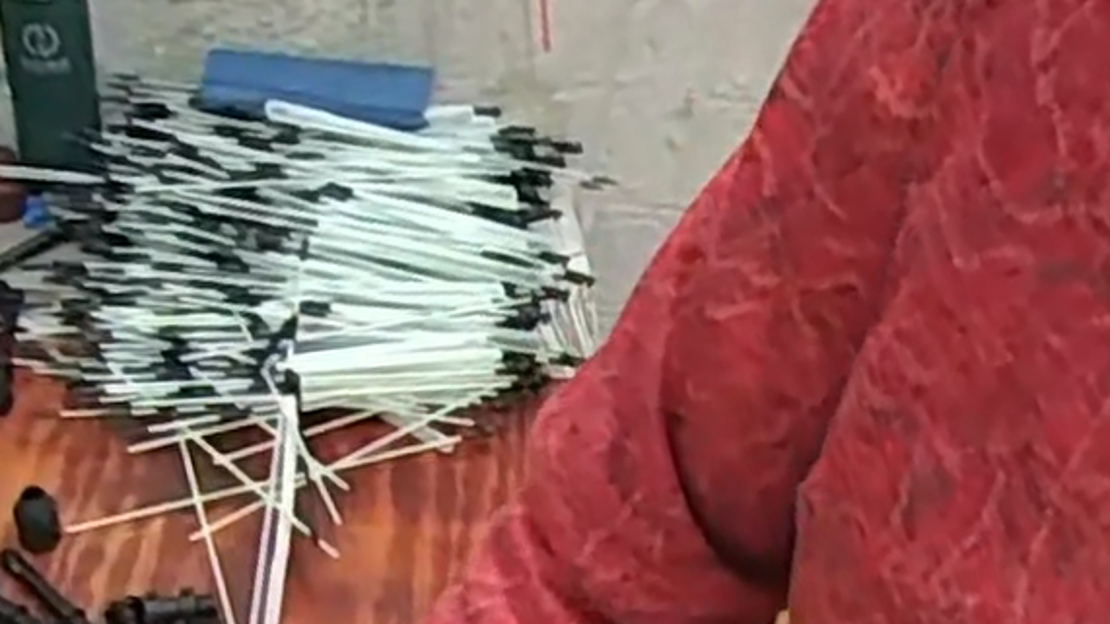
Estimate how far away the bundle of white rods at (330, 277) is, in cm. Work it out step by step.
Edges: (3, 274), (589, 274)
True size: about 40.7 cm
Size in pixels = 589 - 3 = 586 px
Focal length: about 1360 px
Depth = focal length * true size / size in pixels = 1360 * 40.7 / 586 = 94.5 cm
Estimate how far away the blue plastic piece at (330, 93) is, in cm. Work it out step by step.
Edges: (201, 77), (430, 99)
True size: about 16.7 cm
Size in pixels = sqrt((430 - 201)^2 + (99 - 77)^2) = 230 px
Depth = focal length * true size / size in pixels = 1360 * 16.7 / 230 = 98.7 cm
